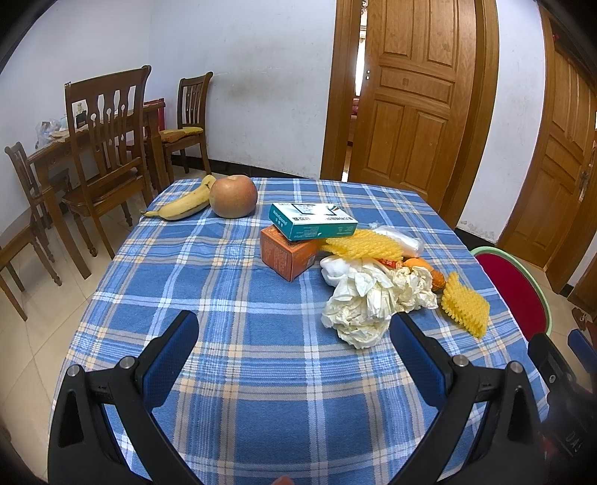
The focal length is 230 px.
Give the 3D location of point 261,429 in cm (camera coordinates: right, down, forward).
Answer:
(-2.6, 13.5, 12.8)

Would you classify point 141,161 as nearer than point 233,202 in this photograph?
No

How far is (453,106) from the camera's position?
0.999 m

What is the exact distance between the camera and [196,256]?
0.267m

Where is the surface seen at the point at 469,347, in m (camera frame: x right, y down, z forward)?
(0.191, 0.111, 0.181)

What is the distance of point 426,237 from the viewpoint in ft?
1.126

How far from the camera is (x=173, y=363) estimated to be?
0.076m

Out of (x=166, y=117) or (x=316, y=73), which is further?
(x=166, y=117)

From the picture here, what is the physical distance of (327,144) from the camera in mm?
1357

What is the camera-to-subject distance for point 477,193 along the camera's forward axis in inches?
41.27

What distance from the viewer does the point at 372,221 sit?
14.41 inches

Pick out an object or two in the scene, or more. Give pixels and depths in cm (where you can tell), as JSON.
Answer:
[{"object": "yellow foam net", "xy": [465, 307]}, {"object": "bench", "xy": [223, 373], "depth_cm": 16.3}, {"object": "banana", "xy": [183, 205], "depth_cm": 31.8}, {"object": "orange box", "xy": [287, 257], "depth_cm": 23.1}, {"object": "teal box", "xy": [313, 220], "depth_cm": 22.9}, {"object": "apple", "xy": [233, 196], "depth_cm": 30.6}]

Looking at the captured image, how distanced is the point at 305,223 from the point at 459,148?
1515 mm

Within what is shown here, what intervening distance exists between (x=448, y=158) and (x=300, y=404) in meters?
1.629

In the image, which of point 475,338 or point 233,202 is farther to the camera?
point 233,202

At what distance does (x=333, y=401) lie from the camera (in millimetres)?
151

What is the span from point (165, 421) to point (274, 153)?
65.96 inches

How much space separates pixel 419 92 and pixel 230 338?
1.683m
